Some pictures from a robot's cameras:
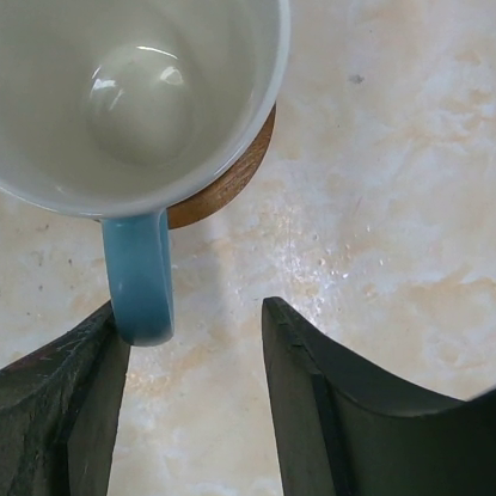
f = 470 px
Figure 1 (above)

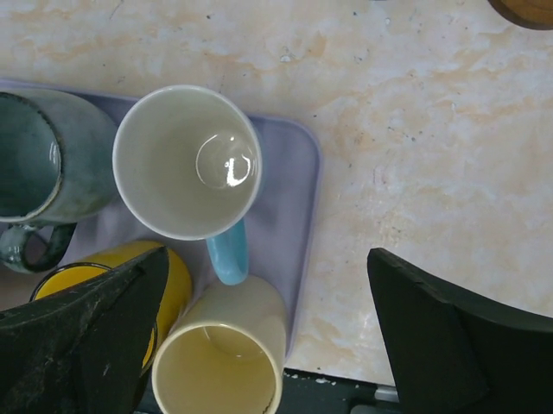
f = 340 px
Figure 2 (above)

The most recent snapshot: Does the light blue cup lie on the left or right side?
left
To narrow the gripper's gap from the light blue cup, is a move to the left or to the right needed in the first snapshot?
left
